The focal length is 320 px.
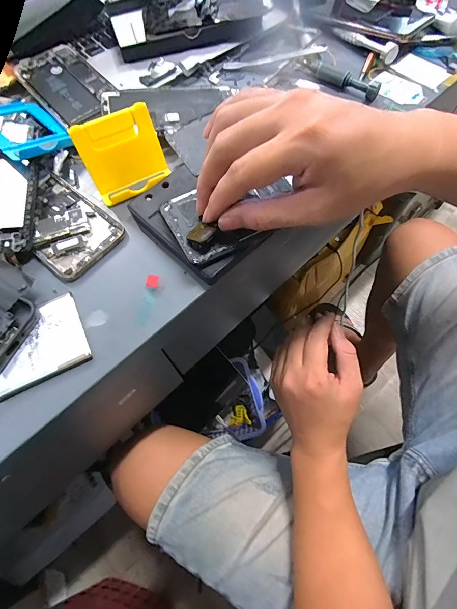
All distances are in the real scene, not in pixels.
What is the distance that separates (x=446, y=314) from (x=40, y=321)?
1.668 feet

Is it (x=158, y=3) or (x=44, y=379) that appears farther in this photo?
(x=158, y=3)

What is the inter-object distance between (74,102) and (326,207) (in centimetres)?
31.0

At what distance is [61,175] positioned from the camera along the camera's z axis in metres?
0.327

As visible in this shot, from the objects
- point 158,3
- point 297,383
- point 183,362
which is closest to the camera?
point 297,383

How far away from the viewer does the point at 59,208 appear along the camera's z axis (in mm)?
295

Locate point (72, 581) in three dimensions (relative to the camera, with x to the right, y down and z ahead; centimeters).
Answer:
(-38.2, 67.7, 77.5)

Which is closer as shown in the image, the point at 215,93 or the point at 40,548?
the point at 215,93

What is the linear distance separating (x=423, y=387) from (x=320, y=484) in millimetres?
249

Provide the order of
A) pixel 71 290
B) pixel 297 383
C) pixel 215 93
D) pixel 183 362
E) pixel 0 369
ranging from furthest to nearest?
pixel 183 362 > pixel 215 93 > pixel 297 383 > pixel 71 290 > pixel 0 369

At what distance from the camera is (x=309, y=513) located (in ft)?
1.054

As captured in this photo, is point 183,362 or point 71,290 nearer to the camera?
point 71,290

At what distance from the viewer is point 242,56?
15.59 inches

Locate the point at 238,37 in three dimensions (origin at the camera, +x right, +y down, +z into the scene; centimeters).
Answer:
(1.3, -32.8, 39.0)

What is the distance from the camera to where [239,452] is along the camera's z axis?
0.432 m

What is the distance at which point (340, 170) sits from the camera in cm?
19.2

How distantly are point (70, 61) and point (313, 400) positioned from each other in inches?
18.61

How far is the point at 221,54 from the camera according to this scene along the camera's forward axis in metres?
0.389

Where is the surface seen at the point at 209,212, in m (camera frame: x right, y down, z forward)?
(-0.014, -0.069, 0.239)

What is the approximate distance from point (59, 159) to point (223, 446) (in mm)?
394

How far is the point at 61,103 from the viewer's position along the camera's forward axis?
0.344 metres

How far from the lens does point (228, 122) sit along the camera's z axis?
218mm

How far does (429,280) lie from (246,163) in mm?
407
